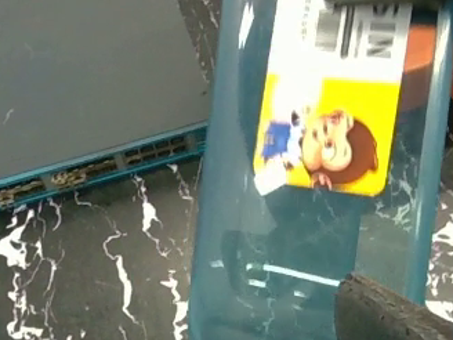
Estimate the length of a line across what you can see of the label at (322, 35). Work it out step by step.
Physical span: about 4.7 cm
Endpoints: (274, 29), (404, 47)
Span in pixels = sqrt((404 - 274)^2 + (47 - 29)^2) = 131 px
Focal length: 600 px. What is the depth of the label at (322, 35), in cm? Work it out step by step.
Depth = focal length * physical span / span in pixels = 600 * 4.7 / 131 = 21.5 cm
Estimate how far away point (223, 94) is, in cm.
23.5
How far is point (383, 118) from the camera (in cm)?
20.8
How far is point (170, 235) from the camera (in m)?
0.518
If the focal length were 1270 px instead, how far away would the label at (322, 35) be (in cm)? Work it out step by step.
Depth = focal length * physical span / span in pixels = 1270 * 4.7 / 131 = 45.6 cm
